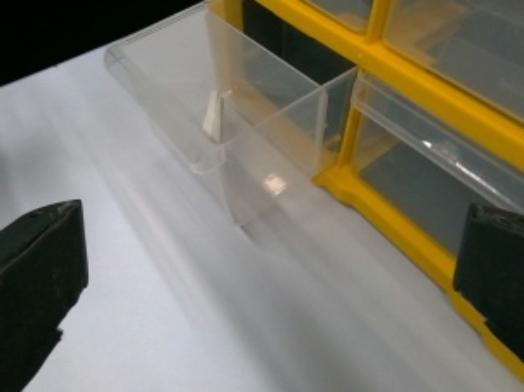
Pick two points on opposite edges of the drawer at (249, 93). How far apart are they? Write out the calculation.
True size ≈ 13.7 cm
Opposite edges: (186, 11), (313, 176)
Apparent size = √((313 - 186)² + (176 - 11)²) = 208 px
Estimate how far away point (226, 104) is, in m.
0.316
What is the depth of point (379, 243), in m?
0.246
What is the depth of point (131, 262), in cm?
25.4
